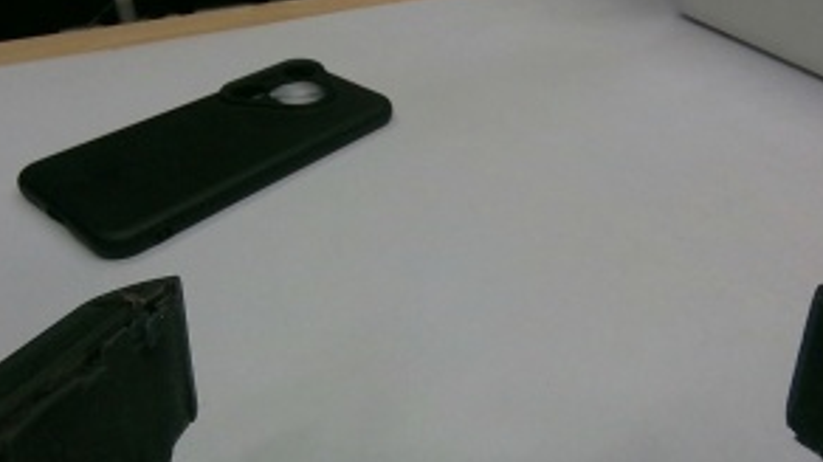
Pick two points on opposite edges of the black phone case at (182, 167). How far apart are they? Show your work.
Real span ≈ 16.1 cm
Edge pixels: (57, 219), (370, 91)
Span in pixels = sqrt((370 - 57)^2 + (219 - 91)^2) = 338 px
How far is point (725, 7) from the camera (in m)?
0.431
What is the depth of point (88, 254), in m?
0.234
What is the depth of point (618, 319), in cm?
22.3
